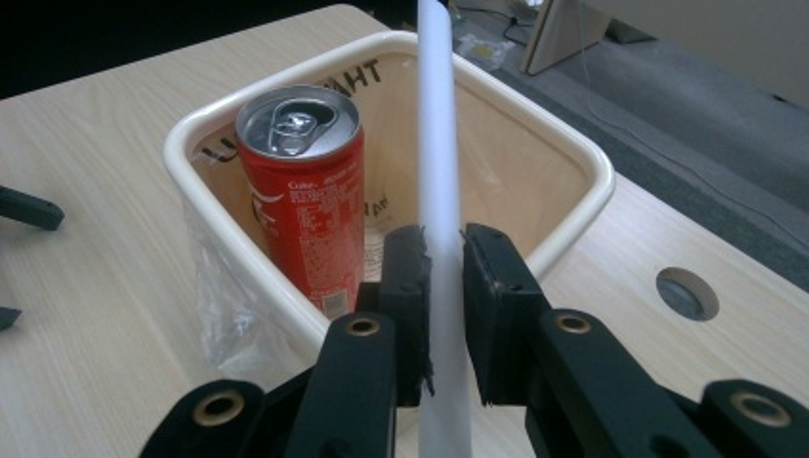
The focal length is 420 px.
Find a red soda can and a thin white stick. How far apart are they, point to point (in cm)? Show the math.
Red soda can: pixel (308, 191), depth: about 17.8 cm
Thin white stick: pixel (435, 155), depth: about 11.6 cm
Gap across the image: about 5.0 cm
Depth gap = 17.8 - 11.6 = 6.2 cm
Total distance = sqrt(gap across the image^2 + depth gap^2) = sqrt(5.0^2 + 6.2^2) = 8.0 cm
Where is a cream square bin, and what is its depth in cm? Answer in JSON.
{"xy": [195, 128], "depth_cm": 18.4}
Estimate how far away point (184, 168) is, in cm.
16.7
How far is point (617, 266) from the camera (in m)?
0.341
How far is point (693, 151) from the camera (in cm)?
143.3
